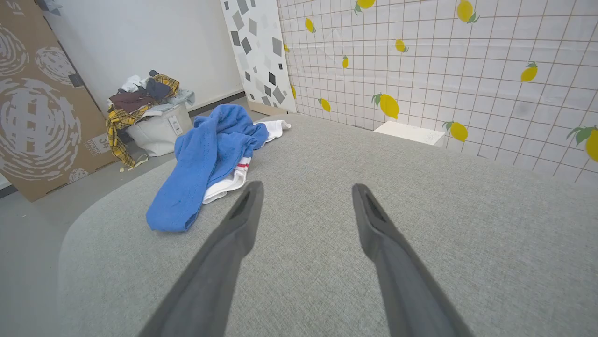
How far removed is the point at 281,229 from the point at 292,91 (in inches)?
44.86

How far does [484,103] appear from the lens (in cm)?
67.2

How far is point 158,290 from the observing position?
221mm

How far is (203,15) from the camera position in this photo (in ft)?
5.60

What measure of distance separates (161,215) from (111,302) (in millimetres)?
97

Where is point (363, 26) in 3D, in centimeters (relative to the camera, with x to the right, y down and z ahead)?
(22.8, -50.2, 82.1)

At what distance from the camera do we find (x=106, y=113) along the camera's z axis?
1474 mm

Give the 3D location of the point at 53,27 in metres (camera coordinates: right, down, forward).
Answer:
(-1.409, -0.790, 1.221)

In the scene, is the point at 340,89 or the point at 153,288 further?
the point at 340,89

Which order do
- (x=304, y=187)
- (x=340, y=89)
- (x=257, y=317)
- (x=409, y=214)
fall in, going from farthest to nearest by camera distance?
(x=340, y=89) > (x=304, y=187) > (x=409, y=214) > (x=257, y=317)

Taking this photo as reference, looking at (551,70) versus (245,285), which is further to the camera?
(551,70)

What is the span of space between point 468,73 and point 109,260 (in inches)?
35.84

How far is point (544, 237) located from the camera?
0.20 m

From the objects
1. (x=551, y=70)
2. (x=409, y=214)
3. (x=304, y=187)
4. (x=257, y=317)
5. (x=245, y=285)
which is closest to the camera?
(x=257, y=317)

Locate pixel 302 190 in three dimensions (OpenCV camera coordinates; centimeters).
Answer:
(0.4, 3.1, 30.0)

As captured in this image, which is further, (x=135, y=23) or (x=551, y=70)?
(x=135, y=23)

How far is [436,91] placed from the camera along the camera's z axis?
0.76 m

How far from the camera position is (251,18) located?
121.4 centimetres

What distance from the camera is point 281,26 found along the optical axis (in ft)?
3.61

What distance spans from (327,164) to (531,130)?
2.187ft

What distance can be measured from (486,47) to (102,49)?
77.74 inches

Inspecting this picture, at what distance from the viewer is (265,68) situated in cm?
135.0

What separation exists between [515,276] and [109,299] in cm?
36.8
